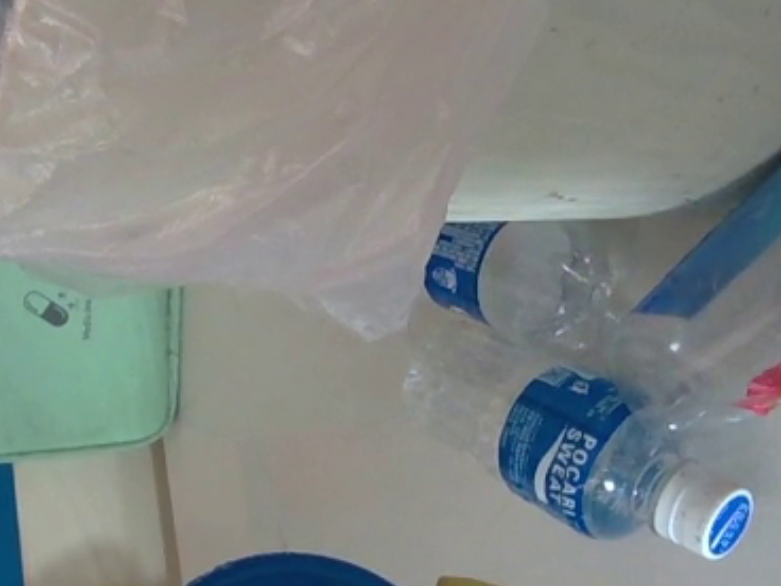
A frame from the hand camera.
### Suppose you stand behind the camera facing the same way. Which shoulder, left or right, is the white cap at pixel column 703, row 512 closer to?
right

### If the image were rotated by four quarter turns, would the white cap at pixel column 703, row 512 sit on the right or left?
right

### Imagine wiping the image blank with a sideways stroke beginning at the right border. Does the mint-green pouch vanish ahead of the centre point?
no

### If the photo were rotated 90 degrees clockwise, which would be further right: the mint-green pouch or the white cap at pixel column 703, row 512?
the mint-green pouch

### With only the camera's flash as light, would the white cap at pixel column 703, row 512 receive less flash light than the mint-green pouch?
no

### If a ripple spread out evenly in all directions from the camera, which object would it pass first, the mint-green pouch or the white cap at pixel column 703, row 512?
the white cap

